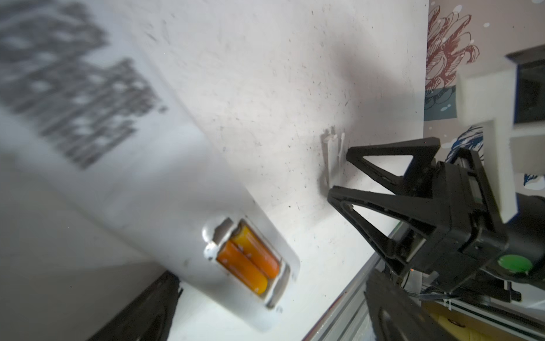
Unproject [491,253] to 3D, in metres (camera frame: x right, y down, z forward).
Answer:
(0.131, 0.046, 0.120)

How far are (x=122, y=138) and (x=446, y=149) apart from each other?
775 millimetres

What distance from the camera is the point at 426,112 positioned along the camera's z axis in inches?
24.12

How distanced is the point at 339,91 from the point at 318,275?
0.572 feet

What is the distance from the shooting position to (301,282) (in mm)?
179

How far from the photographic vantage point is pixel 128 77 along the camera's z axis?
61mm

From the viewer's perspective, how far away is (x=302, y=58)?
155 millimetres

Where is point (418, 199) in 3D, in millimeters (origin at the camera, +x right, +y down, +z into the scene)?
(102, 19, 139)

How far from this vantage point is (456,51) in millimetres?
549

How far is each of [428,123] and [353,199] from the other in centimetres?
63.6

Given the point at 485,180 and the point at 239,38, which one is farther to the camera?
the point at 485,180

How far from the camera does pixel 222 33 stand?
0.10m

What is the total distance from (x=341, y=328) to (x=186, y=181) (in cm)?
26.6

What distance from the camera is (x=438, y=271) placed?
0.469 ft

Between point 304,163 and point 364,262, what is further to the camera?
point 364,262

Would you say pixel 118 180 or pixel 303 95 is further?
pixel 303 95

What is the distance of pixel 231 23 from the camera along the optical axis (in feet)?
0.35

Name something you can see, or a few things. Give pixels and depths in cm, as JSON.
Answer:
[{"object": "remote", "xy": [161, 189], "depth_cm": 7.2}]
